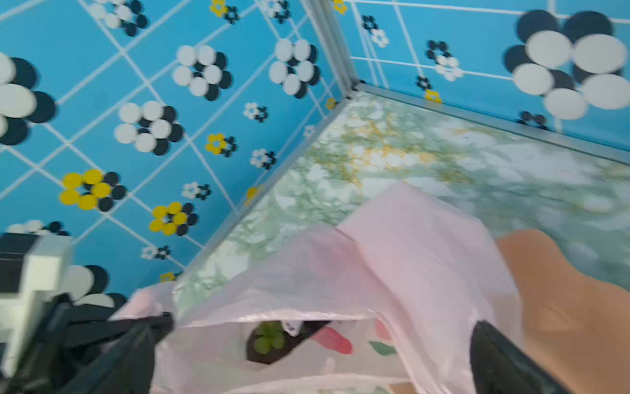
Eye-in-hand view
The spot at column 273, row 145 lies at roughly 79.0 cm from the camera.
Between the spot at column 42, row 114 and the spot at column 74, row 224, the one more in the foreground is the spot at column 42, row 114.
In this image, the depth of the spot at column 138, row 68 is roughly 53.8 cm.
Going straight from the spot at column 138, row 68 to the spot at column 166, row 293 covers 40.3 cm.
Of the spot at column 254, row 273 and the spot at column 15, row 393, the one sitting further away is the spot at column 254, row 273.
